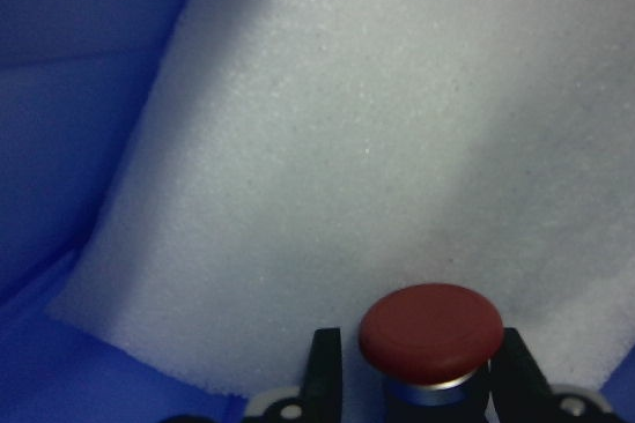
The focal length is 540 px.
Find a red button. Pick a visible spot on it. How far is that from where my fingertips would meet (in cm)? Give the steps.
Where the fingertips would meet: pixel (414, 361), depth ≈ 16.0 cm
Red button: pixel (428, 334), depth ≈ 13.8 cm
Forward = object depth - fingertip depth = 13.8 - 16.0 = -2.2 cm
Right of the fingertips ≈ 0.2 cm
Down from the fingertips ≈ -1.5 cm
Distance = √(forward² + right² + down²) = √((-2.2)² + 0.2² + (-1.5)²) = 2.7 cm
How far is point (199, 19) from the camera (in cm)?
14.1
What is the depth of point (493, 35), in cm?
14.3
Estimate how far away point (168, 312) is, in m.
0.165
